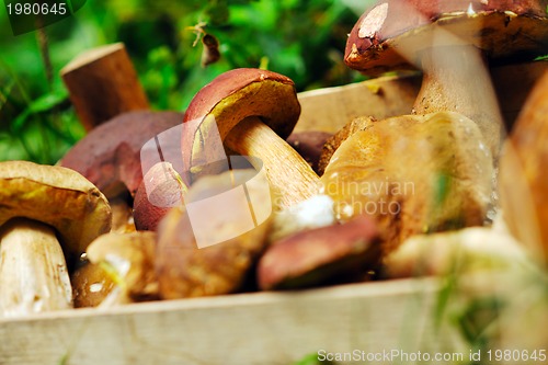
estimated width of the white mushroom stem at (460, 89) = 4.5 cm.
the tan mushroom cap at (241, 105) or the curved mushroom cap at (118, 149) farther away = The curved mushroom cap.
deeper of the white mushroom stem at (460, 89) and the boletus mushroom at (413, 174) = The white mushroom stem.
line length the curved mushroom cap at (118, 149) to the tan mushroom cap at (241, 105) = 12.6 cm.
